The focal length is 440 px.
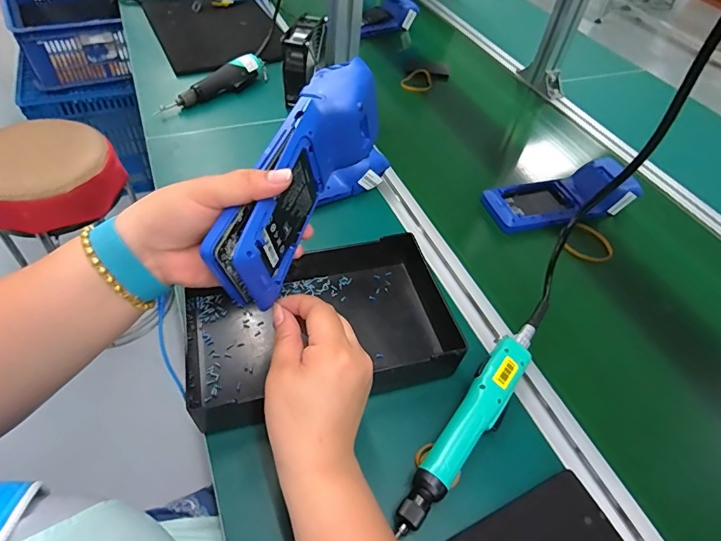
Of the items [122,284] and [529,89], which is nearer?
[122,284]

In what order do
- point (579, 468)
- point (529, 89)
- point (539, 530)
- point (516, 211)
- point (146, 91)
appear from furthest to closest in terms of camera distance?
point (529, 89) > point (146, 91) > point (516, 211) > point (579, 468) > point (539, 530)

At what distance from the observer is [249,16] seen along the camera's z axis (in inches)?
39.97

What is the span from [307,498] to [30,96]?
66.40 inches

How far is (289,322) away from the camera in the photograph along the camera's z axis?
0.338m

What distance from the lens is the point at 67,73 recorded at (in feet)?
4.542

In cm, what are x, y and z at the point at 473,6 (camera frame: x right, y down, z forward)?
(34.9, -81.3, 135.9)

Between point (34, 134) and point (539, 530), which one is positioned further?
point (34, 134)

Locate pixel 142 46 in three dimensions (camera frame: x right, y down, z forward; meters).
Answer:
(-0.447, -0.459, 0.905)

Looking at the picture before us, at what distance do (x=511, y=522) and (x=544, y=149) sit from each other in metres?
0.815

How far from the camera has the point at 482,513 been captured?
0.374 meters

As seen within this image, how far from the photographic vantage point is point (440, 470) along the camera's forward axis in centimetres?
37.2

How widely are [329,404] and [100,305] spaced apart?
17.6cm

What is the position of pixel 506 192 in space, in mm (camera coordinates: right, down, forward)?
(217, -117, 656)

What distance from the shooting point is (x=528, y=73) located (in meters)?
0.917

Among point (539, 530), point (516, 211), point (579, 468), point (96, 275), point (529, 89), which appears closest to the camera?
point (96, 275)

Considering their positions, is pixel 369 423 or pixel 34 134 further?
pixel 34 134

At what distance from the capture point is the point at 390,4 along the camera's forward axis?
1048 mm

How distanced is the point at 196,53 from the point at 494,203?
66.2 centimetres

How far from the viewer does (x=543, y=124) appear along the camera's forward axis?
948mm

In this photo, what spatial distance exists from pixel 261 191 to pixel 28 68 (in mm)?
1578

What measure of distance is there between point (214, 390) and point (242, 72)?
0.609 m

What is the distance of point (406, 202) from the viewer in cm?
64.3
